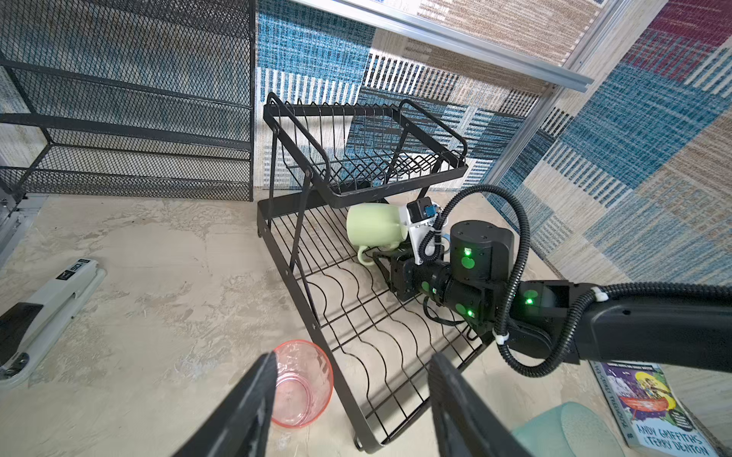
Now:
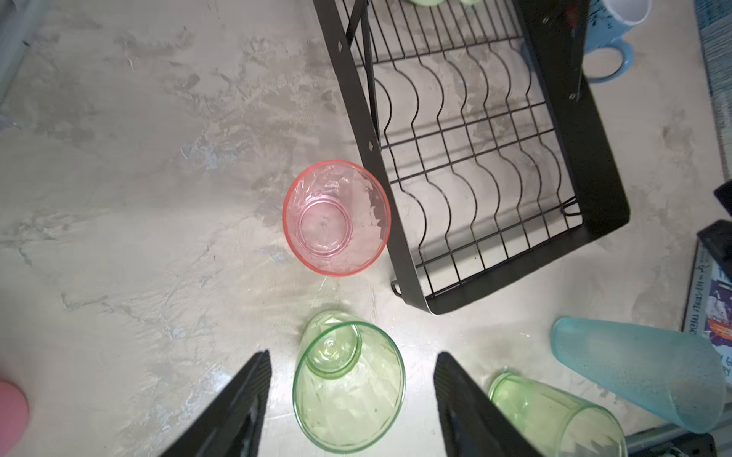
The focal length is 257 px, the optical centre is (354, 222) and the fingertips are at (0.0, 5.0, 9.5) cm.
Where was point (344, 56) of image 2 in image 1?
[289, 277]
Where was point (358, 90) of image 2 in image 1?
[300, 293]
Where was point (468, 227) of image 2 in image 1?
[402, 371]
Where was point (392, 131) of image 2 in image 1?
[329, 312]
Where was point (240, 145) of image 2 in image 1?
[220, 351]
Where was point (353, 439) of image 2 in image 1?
out of view
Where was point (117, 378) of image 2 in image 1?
out of view
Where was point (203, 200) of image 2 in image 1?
[188, 404]
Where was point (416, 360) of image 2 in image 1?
out of view
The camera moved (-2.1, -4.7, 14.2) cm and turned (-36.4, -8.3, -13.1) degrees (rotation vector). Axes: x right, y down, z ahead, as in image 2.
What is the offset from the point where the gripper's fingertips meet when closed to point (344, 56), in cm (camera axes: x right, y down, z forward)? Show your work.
In image 1: (289, 277)
Lens distortion: small, but non-square pixels can throw off triangulation
Estimated depth ≈ 24.7 cm
Right of the camera ≈ -0.9 cm
Down from the camera ≈ -14.9 cm
Offset = (right, down, depth) - fingertips = (-0.9, -14.9, 24.7) - (0.0, 5.0, 9.5) = (-0.9, -19.9, 15.2) cm
If I closed now, would that point be between the fingertips? no
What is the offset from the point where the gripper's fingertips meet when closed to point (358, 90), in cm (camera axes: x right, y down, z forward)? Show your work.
In image 1: (300, 293)
Lens distortion: small, but non-square pixels can throw off triangulation
Estimated depth ≈ 23.8 cm
Right of the camera ≈ 0.4 cm
Down from the camera ≈ -11.5 cm
Offset = (right, down, depth) - fingertips = (0.4, -11.5, 23.8) - (0.0, 5.0, 9.5) = (0.4, -16.5, 14.3) cm
If I closed now, would that point be between the fingertips? no
